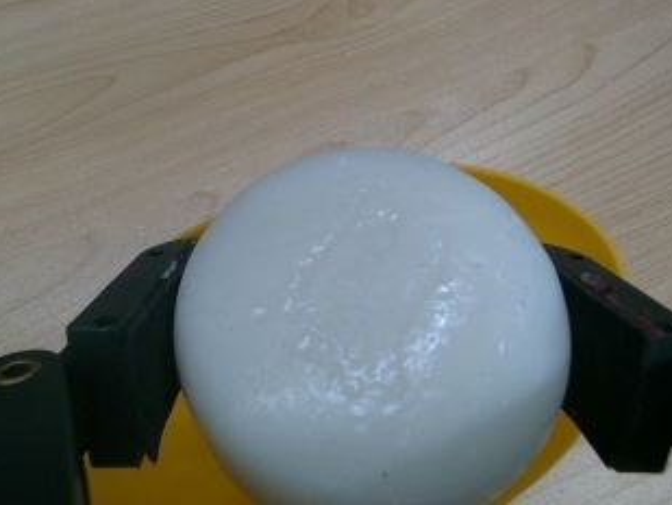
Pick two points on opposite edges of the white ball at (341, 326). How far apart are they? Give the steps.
Actual span ≈ 6.2 cm
Opposite edges: (177, 326), (566, 326)
Span in the image = 566 − 177 = 389 px
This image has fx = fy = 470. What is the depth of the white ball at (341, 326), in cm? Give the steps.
Depth = focal length × actual span ÷ span in the image = 470 × 6.2 ÷ 389 = 7.5 cm
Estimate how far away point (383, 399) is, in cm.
6.5
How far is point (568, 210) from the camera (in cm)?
9.8
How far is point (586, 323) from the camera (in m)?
0.08
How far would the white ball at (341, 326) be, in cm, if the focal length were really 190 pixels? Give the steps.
Depth = focal length × actual span ÷ span in the image = 190 × 6.2 ÷ 389 = 3.0 cm
